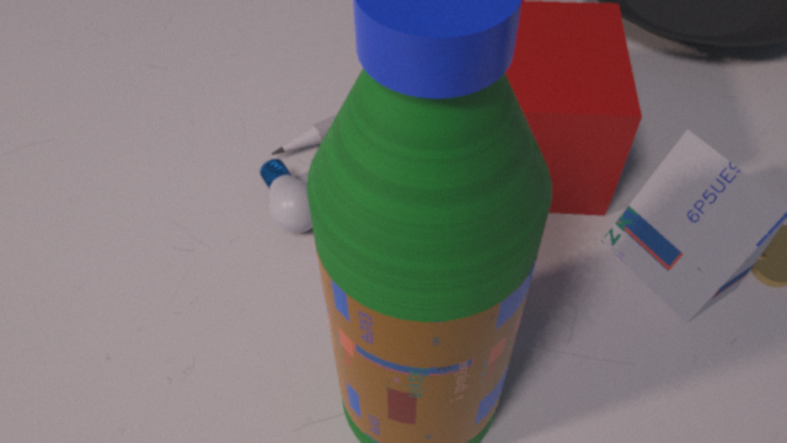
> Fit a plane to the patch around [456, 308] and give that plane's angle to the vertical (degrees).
0°.
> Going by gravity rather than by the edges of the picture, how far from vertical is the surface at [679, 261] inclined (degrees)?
30°.
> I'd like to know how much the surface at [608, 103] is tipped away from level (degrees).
0°.
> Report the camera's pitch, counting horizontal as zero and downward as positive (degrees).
52°.
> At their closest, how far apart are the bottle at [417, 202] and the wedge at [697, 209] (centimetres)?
7.5 centimeters.
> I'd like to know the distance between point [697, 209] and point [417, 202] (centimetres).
17.1 centimeters.
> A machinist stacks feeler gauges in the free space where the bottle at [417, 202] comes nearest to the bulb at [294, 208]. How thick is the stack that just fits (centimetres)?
5.4 centimeters.
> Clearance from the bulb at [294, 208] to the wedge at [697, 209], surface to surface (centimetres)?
12.0 centimeters.
